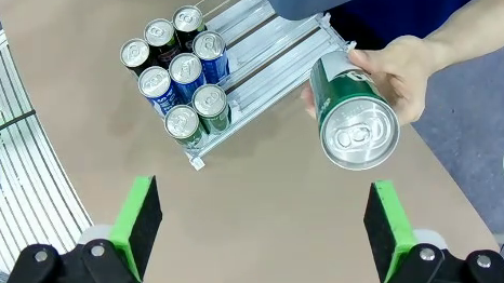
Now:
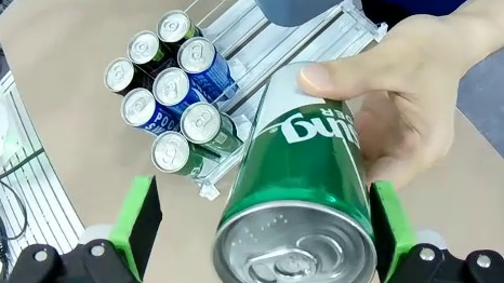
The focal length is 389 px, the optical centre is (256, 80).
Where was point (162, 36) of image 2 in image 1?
[177, 25]
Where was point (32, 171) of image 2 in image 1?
[10, 135]
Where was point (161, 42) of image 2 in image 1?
[175, 30]
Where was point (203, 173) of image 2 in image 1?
[199, 145]
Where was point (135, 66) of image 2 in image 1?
[150, 47]
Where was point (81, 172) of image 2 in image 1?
[74, 138]
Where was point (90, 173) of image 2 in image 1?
[82, 139]
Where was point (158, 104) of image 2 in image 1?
[172, 81]
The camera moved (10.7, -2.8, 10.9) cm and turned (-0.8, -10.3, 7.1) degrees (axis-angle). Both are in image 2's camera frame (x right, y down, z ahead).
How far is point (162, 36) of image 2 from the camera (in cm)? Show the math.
In image 1: (177, 25)
Lens distortion: small
Without the rotation = (177, 25) rotated by (0.8, 10.3, -7.1) degrees = (241, 26)
Disparity in x = 241 - 162 = 79 px
Pixels from centre = 241 - 256 = -15 px
Depth = (focal length × move right - pixels from centre × move ahead) / disparity = (389 × 10.7 - (-15) × 10.9) / 79 = (4162.3 - (-163.5)) / 79 = 4325.8 / 79 = 54.8 cm
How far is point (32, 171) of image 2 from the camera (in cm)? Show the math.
In image 1: (10, 135)
Lens distortion: too large to triangulate
Depth by eye ≈ 81.5 cm
